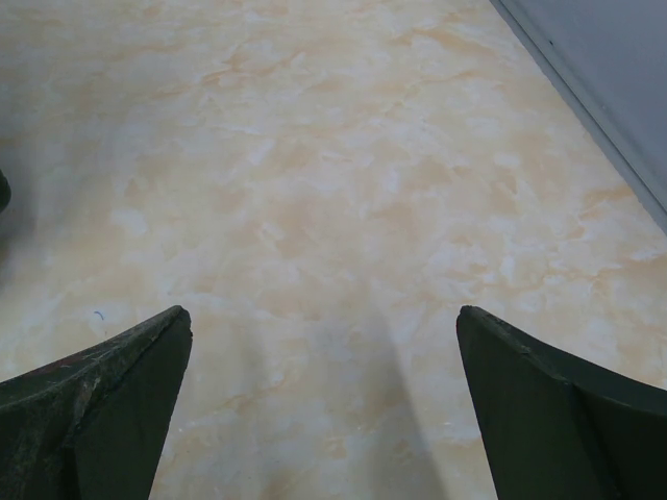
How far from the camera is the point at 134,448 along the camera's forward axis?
10.6cm

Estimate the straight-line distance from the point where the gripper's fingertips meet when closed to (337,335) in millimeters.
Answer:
73

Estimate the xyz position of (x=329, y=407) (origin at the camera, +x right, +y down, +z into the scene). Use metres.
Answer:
(-0.002, 0.070, 0.200)

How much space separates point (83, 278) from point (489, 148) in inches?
9.82

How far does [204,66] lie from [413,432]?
0.923 feet

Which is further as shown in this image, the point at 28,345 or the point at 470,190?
the point at 470,190

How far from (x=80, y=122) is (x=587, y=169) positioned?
327 mm

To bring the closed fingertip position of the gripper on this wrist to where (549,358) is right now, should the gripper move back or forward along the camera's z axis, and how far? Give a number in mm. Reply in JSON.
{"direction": "back", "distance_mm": 52}

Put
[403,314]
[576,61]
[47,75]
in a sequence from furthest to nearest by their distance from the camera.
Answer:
[576,61] → [47,75] → [403,314]

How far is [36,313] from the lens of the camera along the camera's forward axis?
0.727 feet

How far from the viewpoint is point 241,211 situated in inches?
10.14

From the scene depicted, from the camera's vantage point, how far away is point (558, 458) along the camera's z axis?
84 millimetres

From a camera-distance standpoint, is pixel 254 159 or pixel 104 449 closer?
pixel 104 449

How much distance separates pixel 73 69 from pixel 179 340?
281 mm

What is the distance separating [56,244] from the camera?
0.799ft

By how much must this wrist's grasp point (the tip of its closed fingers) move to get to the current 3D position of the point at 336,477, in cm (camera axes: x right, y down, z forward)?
(0.3, 7.3, 3.6)

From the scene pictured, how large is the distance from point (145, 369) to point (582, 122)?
31.4 centimetres

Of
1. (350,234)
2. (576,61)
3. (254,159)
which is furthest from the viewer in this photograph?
(576,61)

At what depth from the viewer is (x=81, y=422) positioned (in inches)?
3.33

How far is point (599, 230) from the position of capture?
0.838 feet

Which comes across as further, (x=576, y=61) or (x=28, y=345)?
(x=576, y=61)

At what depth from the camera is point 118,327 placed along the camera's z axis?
0.717 feet

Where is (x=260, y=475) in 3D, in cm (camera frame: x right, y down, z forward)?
(-3.0, 9.3, 18.5)

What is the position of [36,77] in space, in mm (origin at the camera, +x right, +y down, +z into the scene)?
(-209, -122, 318)

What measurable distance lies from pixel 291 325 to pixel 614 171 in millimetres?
225

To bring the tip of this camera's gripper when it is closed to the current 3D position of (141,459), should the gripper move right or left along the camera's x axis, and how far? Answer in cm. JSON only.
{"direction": "left", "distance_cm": 4.5}

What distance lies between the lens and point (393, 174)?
0.904 ft
